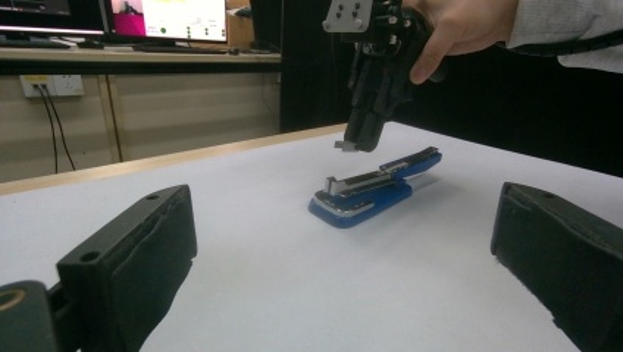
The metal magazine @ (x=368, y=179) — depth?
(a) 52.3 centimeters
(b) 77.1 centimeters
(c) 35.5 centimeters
c
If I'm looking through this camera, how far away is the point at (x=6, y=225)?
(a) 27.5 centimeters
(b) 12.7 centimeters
a
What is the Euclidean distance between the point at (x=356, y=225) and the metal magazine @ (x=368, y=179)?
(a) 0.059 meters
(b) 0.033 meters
a
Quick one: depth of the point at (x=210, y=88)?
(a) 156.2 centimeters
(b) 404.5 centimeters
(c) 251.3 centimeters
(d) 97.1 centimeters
a
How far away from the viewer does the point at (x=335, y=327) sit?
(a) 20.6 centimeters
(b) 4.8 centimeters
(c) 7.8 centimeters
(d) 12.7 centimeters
a
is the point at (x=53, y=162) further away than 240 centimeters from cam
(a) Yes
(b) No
b
